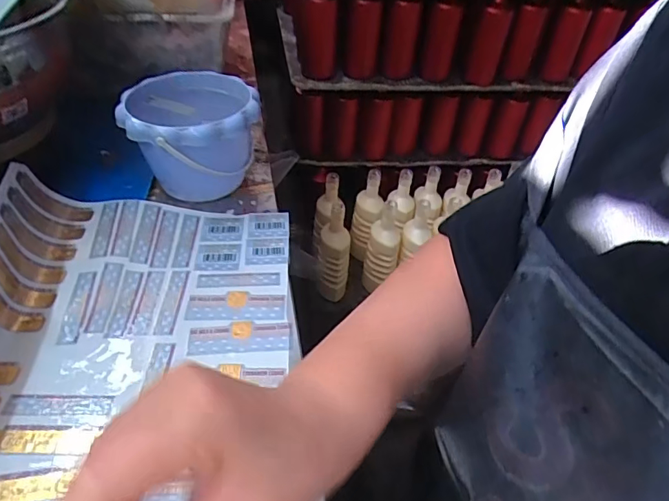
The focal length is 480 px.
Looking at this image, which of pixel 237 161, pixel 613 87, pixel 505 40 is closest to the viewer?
pixel 613 87

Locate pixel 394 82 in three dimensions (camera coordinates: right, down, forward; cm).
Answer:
(14.9, -41.4, 118.1)

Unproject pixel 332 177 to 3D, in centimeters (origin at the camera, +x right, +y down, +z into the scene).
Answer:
(-0.4, -18.0, 117.7)

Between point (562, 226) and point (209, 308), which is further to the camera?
point (209, 308)

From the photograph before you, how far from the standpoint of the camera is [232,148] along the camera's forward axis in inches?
20.76

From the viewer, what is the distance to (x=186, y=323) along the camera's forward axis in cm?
44.8

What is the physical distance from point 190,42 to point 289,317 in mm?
484

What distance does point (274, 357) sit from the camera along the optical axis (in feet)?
1.376

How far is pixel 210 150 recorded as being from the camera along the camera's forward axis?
1.655ft

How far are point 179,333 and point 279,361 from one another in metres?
0.099

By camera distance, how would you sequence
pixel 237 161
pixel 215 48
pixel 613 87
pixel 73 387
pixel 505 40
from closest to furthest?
pixel 613 87 → pixel 73 387 → pixel 237 161 → pixel 215 48 → pixel 505 40

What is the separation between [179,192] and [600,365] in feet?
1.631

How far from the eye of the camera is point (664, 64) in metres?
0.202

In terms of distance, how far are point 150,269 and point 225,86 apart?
248mm

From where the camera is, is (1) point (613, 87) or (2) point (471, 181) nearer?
(1) point (613, 87)

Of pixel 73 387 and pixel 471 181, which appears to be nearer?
pixel 73 387

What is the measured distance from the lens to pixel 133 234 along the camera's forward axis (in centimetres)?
51.2

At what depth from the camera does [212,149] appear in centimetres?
50.5

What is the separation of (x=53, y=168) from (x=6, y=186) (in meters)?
0.084

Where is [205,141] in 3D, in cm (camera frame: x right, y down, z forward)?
(-13.5, -11.3, 49.7)

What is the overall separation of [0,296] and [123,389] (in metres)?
0.154

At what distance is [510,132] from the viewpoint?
138.5 cm

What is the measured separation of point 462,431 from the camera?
0.252 metres
